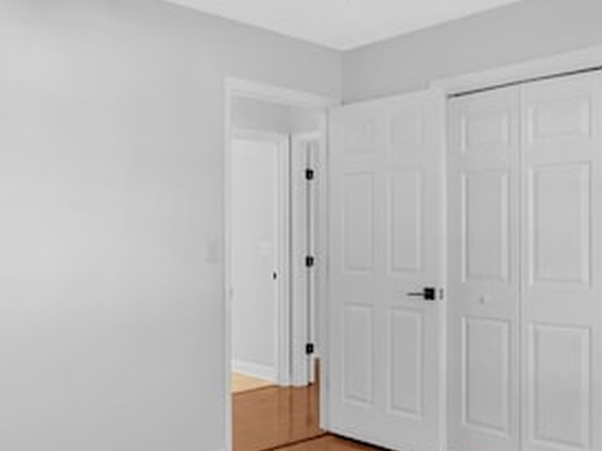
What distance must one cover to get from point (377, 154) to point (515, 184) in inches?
34.8

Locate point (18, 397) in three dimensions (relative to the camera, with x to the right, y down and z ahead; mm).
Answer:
(-1282, 780, 2987)

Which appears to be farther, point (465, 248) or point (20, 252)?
point (465, 248)

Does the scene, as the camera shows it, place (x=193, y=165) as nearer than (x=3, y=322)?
No

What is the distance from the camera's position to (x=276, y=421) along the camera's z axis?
464 cm

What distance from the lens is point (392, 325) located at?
407cm

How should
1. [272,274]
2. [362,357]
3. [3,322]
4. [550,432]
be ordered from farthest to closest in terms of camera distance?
[272,274] → [362,357] → [550,432] → [3,322]

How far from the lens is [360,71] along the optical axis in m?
4.44

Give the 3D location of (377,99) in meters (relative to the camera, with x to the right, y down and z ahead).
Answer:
(0.47, -0.77, 4.20)

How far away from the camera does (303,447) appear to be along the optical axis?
4.10 meters

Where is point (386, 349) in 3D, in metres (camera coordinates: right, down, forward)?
(0.51, 0.75, 4.09)

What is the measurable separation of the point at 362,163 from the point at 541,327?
145 centimetres

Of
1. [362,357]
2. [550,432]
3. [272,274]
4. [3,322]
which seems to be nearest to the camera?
[3,322]

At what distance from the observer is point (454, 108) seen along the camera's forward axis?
3.94m

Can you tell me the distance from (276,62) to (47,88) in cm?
149

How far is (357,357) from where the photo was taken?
4.24 m

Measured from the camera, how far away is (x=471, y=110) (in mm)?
3851

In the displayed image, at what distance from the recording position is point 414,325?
396cm

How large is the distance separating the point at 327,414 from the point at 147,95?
2336 millimetres

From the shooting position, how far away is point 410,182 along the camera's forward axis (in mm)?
3993

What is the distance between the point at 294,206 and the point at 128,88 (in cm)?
254

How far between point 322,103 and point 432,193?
39.8 inches
